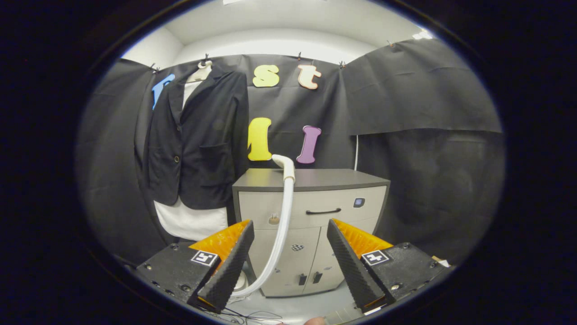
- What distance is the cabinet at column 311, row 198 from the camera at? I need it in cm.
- It's about 40.2 cm away.
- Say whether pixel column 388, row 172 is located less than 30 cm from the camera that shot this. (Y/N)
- N.
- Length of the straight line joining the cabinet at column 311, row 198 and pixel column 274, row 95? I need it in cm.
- Somewhere around 87.3 cm.
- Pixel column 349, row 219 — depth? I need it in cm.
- Roughly 43.4 cm from the viewpoint.
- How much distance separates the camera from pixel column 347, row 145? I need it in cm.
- The depth is 102.2 cm.
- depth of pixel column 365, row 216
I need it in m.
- Roughly 0.444 m from the viewpoint.
